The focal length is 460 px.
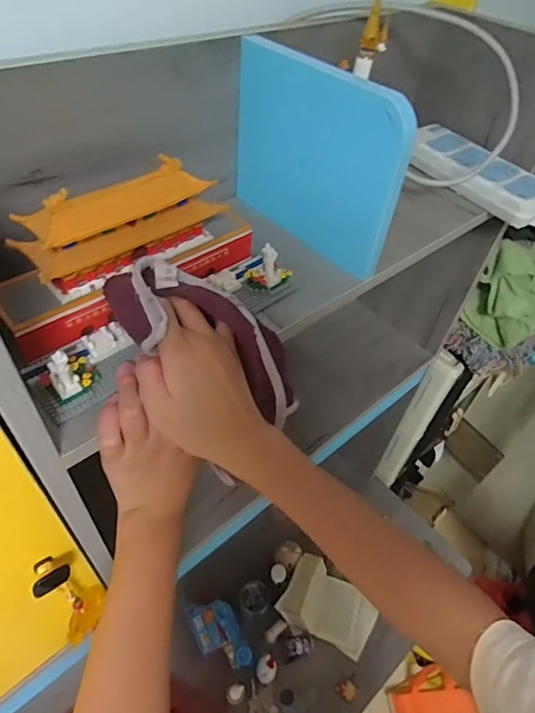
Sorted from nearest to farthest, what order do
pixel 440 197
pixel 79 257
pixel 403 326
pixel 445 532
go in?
pixel 79 257, pixel 440 197, pixel 403 326, pixel 445 532

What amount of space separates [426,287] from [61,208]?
25.37 inches

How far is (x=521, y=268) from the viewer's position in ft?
2.489

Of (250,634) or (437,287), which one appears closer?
(437,287)

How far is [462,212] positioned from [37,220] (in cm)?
47.1

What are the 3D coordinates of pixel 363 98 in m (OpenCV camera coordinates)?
(0.075, -0.202, 0.357)

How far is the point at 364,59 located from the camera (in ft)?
1.453

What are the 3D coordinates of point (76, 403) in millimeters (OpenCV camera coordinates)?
(-136, 34, 324)

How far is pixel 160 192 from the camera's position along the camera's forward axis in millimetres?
363

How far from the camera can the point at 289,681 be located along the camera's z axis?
2.952 ft

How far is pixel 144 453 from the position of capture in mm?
335

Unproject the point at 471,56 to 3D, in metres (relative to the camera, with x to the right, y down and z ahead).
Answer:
(0.252, -0.371, 0.564)

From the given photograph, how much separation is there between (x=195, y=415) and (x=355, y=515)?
141 mm

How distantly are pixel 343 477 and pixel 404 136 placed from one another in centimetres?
99.4

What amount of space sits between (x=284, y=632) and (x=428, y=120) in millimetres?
973

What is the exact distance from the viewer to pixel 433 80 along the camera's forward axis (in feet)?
1.995

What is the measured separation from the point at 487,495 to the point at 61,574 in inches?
68.90

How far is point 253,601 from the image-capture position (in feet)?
3.146

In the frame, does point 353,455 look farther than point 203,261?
Yes

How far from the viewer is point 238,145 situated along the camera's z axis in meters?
0.493

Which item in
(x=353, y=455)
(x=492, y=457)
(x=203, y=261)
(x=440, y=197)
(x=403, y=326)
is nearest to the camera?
(x=203, y=261)

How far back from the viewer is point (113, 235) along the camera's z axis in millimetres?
352

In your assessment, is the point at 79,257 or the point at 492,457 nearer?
the point at 79,257
